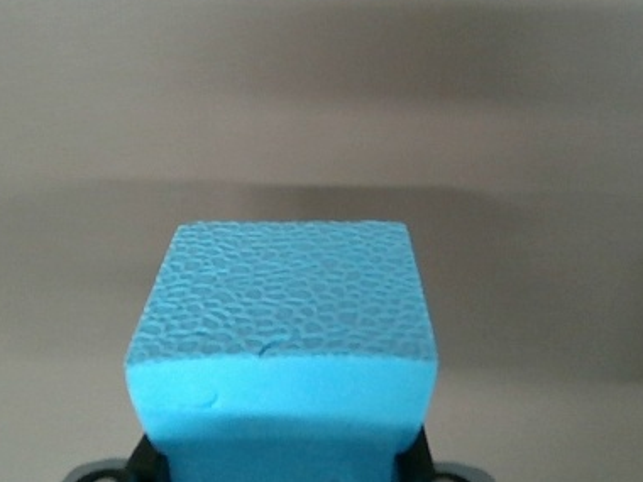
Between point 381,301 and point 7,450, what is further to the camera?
point 7,450

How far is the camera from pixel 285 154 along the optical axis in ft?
0.73

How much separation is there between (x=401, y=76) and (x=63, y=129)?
4.50 inches

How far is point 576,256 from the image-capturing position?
237mm

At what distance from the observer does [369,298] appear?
0.448ft

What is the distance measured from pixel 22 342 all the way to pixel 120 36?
0.423 ft

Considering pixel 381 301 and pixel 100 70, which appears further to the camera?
pixel 100 70

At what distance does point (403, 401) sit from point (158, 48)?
0.460 ft

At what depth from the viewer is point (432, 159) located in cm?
22.1

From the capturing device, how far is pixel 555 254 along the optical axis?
237 millimetres

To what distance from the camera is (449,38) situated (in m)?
0.20

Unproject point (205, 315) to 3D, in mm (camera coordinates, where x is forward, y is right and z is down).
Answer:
(129, -22, 14)

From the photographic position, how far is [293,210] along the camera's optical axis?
23.1 cm

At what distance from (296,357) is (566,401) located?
0.19m

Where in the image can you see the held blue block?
[283, 377]

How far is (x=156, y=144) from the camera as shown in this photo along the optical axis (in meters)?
0.22

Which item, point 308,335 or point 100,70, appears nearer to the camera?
point 308,335

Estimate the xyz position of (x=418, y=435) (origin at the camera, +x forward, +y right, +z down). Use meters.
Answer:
(0.137, 0.020, 0.040)
